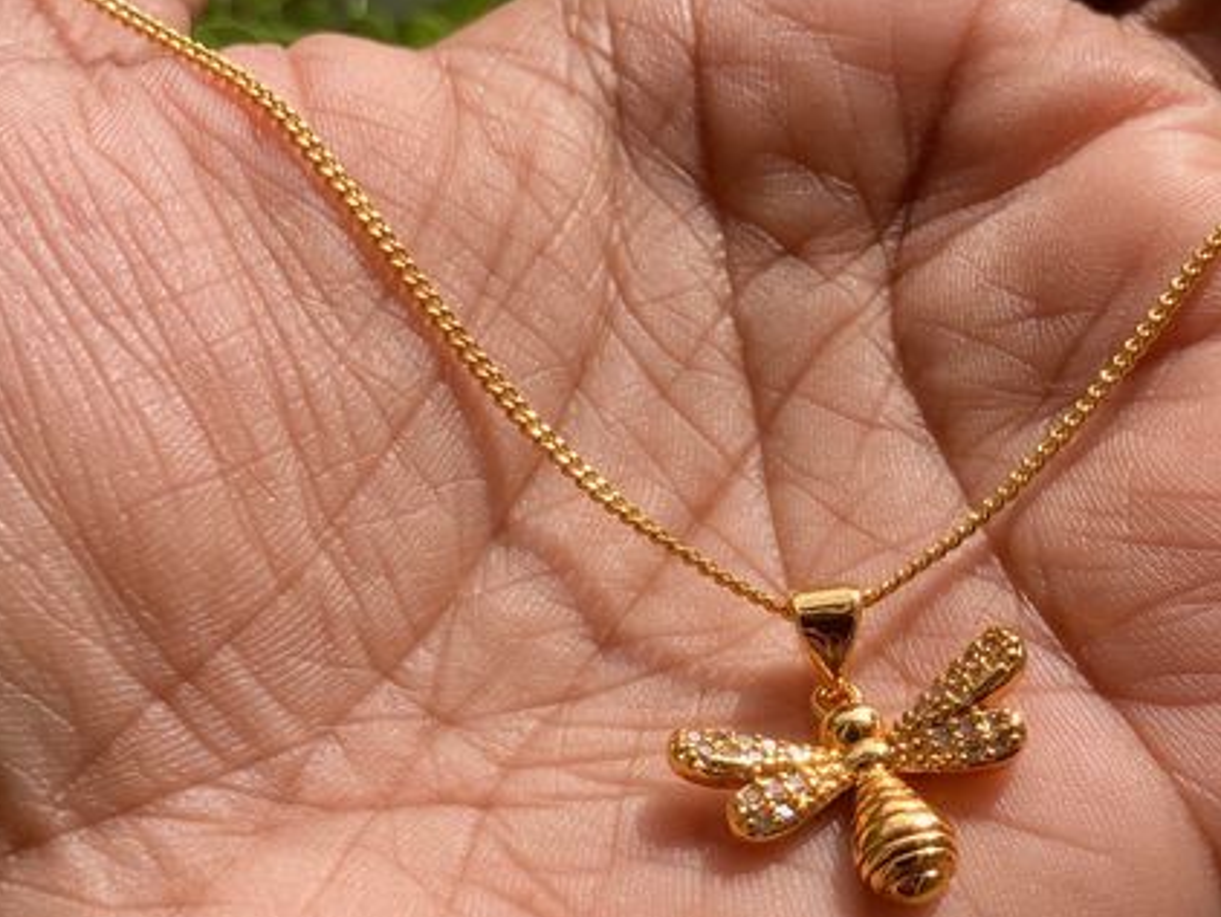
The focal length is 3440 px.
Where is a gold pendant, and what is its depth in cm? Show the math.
Location: (866, 753)
Opposite edges: (684, 779), (1019, 715)
Size in pixels = sqrt((1019 - 684)**2 + (779 - 715)**2) = 341 px
Real size ~ 2.0 cm
Depth = focal length * real size / size in pixels = 3440 * 2.0 / 341 = 20.2 cm
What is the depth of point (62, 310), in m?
0.209
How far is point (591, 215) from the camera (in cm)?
22.5
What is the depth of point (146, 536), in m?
0.207
